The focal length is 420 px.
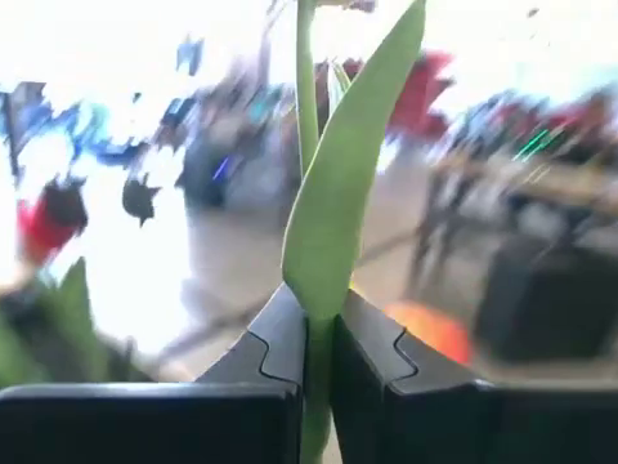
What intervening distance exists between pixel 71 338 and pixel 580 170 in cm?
292.4

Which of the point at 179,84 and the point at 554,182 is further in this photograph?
the point at 179,84

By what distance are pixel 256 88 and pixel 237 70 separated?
25.6 centimetres

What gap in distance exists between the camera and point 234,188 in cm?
382.1

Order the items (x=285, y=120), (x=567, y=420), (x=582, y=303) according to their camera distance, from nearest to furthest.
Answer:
1. (x=567, y=420)
2. (x=582, y=303)
3. (x=285, y=120)

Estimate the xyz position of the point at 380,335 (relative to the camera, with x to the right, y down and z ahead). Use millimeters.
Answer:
(12, 18, 74)

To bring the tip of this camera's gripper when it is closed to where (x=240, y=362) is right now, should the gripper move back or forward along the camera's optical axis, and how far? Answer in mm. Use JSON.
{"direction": "back", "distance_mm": 46}

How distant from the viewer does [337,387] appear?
8.4 centimetres

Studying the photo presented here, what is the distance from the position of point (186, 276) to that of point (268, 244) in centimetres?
76.5

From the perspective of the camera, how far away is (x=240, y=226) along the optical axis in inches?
131.05

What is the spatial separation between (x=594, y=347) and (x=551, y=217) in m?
0.750

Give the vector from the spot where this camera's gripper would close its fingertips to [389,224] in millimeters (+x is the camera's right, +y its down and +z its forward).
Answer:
(696, -81, 3645)

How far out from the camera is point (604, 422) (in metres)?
0.037

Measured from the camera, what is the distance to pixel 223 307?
2.234 metres

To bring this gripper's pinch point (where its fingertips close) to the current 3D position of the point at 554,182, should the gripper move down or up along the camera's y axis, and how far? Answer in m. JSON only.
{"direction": "up", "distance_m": 0.284}

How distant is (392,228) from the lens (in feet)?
12.123

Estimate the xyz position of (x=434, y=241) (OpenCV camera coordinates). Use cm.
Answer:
(95.5, 7.3, 329.4)

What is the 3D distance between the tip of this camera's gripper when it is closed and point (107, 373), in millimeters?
541

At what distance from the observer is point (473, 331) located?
236.6 cm

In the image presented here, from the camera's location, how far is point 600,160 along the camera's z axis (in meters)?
2.672

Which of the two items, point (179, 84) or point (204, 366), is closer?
point (204, 366)

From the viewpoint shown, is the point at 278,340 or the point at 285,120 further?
the point at 285,120

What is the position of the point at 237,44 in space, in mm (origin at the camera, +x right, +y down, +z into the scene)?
(-658, -1714, 3772)

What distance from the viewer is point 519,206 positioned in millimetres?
2712

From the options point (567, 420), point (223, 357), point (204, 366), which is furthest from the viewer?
point (204, 366)

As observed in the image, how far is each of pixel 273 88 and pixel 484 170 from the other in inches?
78.53
